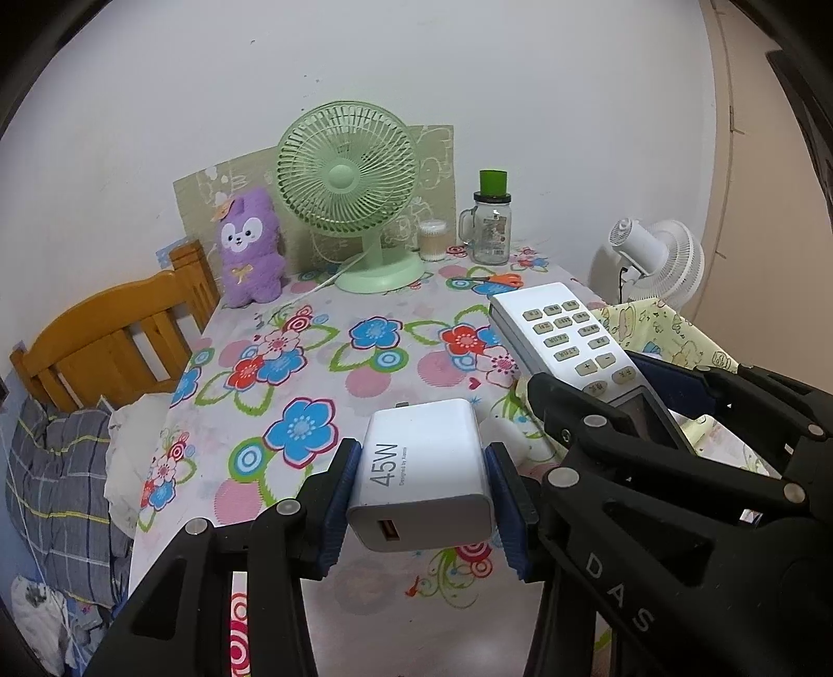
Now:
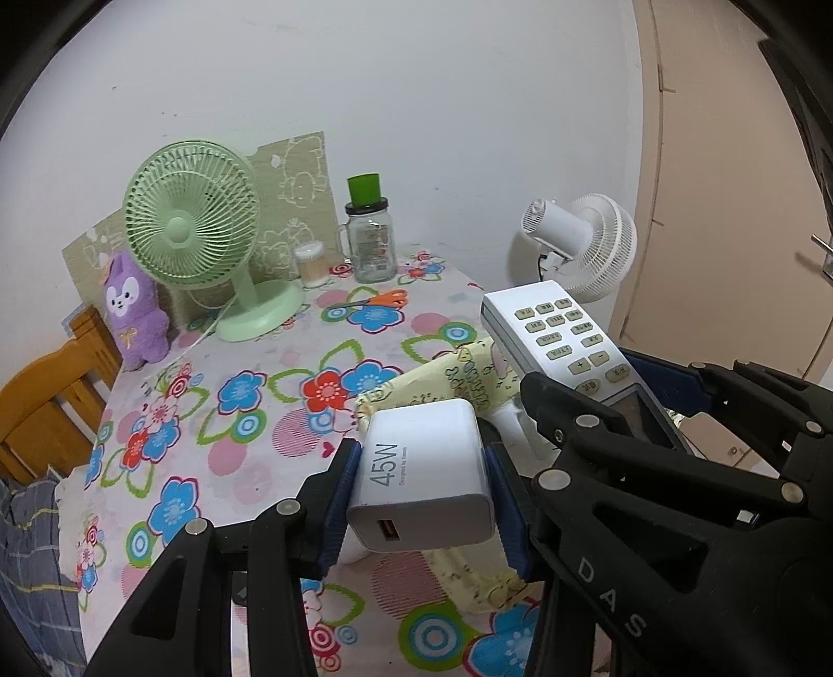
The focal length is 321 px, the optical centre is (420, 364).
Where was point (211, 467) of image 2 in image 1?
[349, 390]
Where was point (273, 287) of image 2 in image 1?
[397, 253]
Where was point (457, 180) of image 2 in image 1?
[558, 190]
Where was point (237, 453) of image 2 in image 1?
[379, 380]
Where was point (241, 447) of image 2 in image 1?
[384, 376]
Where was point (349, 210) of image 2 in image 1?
[477, 197]
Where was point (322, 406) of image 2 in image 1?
[463, 351]
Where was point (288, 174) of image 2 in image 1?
[419, 157]
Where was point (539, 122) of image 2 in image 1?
[629, 149]
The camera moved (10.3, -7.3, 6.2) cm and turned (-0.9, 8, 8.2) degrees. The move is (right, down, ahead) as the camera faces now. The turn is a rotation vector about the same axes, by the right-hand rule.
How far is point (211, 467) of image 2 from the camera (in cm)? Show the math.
Match in image 1: (349, 390)
Lens distortion: too large to triangulate
Depth ≈ 28.2 cm
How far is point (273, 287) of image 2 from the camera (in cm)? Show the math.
Match in image 1: (397, 253)
Lens distortion: too large to triangulate
Depth ≈ 53.0 cm
